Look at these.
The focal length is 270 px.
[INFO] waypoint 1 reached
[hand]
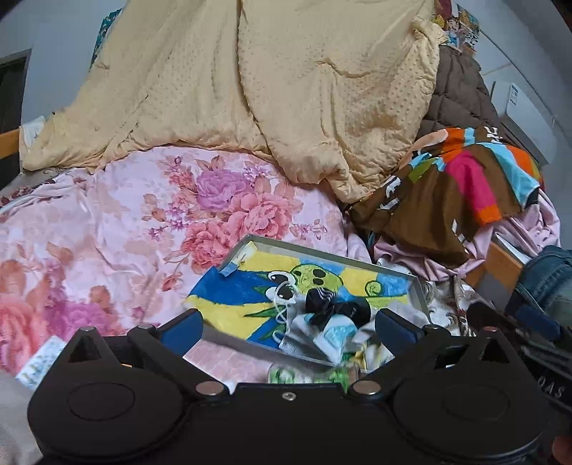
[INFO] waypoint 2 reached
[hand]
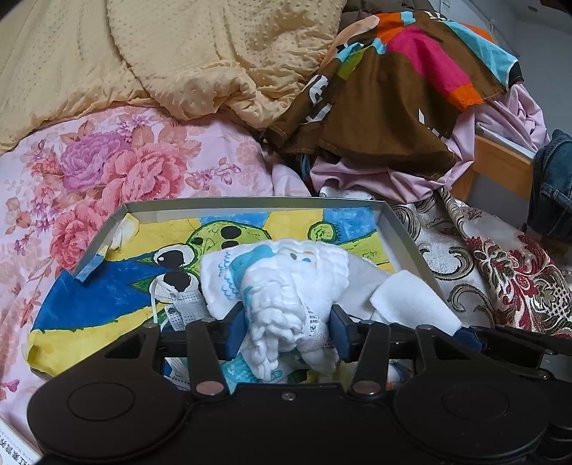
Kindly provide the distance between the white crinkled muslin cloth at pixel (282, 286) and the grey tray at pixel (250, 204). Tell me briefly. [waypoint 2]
Straight line: 210 mm.

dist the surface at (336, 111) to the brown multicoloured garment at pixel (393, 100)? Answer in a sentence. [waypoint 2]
It's about 87 mm.

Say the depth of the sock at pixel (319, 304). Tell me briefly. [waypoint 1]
Approximately 333 mm.

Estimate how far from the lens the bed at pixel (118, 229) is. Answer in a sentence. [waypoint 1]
I'd say 437 mm.

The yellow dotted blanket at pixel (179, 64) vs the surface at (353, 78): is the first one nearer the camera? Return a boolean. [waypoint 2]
false

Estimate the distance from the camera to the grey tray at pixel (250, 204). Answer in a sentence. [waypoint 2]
Its depth is about 329 mm.

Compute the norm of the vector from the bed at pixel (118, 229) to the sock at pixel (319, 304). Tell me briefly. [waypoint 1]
Estimated: 394 mm.

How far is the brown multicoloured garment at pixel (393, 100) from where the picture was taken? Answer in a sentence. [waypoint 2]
That's 303 mm.

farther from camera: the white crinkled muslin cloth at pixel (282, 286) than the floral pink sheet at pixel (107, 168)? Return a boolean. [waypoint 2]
false

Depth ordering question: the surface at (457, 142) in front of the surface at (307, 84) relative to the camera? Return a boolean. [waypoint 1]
true

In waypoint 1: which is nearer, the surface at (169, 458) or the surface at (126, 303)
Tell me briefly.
The surface at (169, 458), by the look of it.

